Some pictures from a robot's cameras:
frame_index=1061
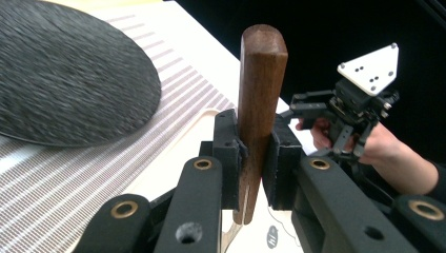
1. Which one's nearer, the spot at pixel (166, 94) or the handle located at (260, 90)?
the handle located at (260, 90)
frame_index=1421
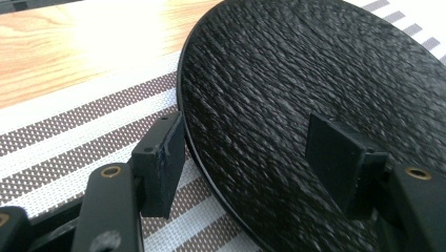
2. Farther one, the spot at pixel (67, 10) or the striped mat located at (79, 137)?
the spot at pixel (67, 10)
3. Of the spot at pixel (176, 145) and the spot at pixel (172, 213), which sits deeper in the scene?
the spot at pixel (172, 213)
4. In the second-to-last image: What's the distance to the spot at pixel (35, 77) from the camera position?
~0.236 meters
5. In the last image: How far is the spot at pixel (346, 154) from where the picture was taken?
~0.075 meters
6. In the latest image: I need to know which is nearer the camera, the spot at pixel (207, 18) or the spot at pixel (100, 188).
the spot at pixel (100, 188)
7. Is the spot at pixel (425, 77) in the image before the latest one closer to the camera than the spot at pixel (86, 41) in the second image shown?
no
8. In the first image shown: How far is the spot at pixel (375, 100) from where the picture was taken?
~0.258 meters
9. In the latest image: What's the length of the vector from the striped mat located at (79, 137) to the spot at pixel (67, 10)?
~0.136 meters
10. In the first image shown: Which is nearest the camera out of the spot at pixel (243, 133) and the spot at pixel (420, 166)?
the spot at pixel (243, 133)
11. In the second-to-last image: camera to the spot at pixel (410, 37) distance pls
~0.685 meters
